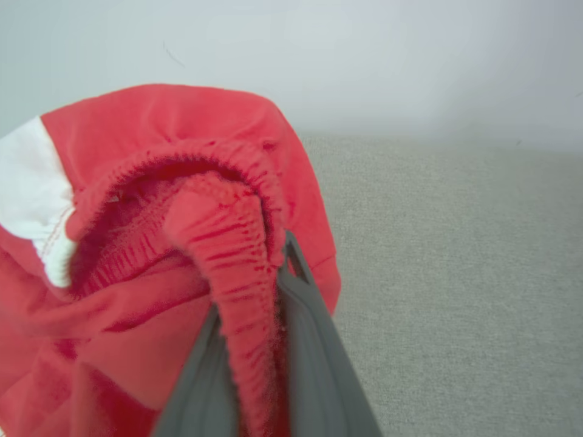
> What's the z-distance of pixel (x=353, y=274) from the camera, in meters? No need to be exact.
It's about 0.23 meters away.
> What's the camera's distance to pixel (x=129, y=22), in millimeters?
The camera is 386 millimeters from pixel (x=129, y=22).
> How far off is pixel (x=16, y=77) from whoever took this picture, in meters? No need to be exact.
Its depth is about 0.45 meters.
